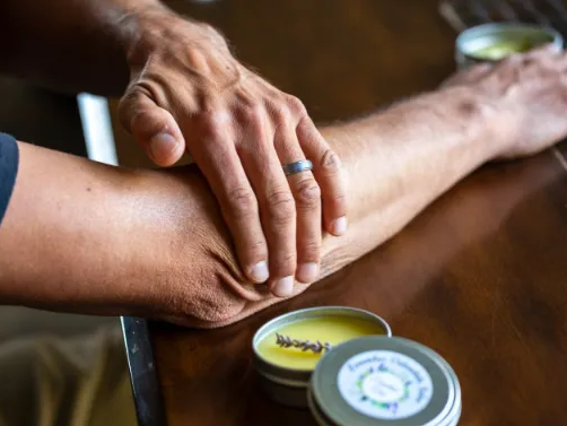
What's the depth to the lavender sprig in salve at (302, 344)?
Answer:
0.59 m, roughly.
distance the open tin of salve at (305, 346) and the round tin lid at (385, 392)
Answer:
Roughly 0.06 m.
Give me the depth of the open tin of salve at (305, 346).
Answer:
I'd estimate 0.59 m.
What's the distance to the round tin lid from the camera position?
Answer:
I'd say 0.55 m.
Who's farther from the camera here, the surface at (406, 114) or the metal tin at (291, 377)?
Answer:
The surface at (406, 114).
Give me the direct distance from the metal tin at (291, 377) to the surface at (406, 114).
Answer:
roughly 0.21 m
